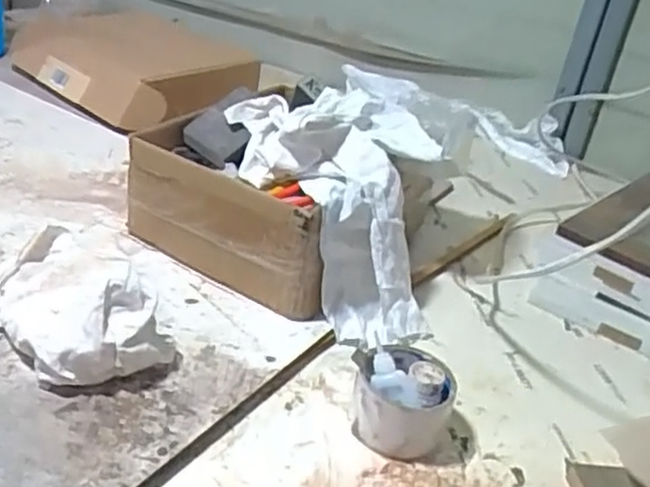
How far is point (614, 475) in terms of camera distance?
0.579 meters

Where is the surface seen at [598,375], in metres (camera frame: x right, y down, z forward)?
(0.266, 0.129, 0.744)

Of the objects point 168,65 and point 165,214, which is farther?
point 168,65

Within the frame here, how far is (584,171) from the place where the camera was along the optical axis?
114.5 centimetres

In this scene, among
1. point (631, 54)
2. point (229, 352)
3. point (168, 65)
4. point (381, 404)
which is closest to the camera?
point (381, 404)

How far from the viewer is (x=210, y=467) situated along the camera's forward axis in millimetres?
570

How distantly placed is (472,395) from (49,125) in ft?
2.643

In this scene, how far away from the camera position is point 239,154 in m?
0.800

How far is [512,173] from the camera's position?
1.104m

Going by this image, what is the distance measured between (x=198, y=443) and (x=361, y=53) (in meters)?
1.008

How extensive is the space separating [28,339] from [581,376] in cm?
53.3

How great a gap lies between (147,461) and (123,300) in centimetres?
14.0

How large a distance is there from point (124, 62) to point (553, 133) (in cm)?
70.1

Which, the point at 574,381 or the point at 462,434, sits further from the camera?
the point at 574,381

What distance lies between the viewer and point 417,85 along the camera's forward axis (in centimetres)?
129.7

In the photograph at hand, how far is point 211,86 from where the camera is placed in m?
1.206

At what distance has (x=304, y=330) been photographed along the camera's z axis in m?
0.721

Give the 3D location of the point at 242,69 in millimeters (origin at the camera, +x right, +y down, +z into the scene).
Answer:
(-137, -288, 1150)

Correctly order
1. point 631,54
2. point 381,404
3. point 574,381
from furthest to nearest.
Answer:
point 631,54 > point 574,381 > point 381,404

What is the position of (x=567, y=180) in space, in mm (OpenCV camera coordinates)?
(361, -97, 1119)

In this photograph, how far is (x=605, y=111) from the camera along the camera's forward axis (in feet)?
3.435

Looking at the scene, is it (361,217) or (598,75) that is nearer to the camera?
(361,217)

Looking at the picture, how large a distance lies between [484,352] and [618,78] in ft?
1.613
